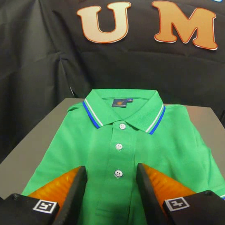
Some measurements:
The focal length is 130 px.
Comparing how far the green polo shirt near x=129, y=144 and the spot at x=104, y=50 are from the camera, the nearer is the green polo shirt near x=129, y=144.
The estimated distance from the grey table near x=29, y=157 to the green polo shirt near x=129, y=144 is 7 inches.
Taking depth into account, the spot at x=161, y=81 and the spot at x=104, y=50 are 17 inches apart.
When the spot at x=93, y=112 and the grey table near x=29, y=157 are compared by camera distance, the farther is the spot at x=93, y=112.
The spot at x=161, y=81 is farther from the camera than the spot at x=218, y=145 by 23 inches.
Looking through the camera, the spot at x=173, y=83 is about 30 inches away.
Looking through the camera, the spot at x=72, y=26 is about 25 inches away.
